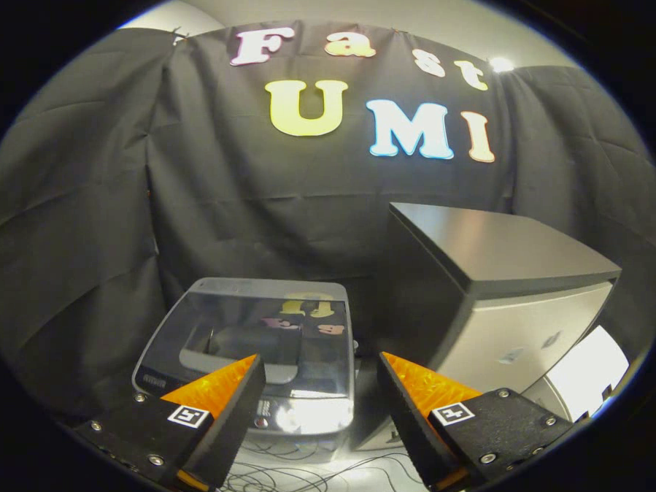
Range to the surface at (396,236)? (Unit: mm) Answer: It's about 394 mm away.
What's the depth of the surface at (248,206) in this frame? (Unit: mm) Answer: 850 mm, roughly.
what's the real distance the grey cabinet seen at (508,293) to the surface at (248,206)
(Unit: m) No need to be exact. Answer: Just about 0.85 m.
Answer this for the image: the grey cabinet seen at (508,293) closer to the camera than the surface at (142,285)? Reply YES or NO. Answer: YES.
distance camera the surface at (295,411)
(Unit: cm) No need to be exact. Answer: That's 25 cm.
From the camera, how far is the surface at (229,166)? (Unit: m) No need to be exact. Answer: Close to 0.80 m.
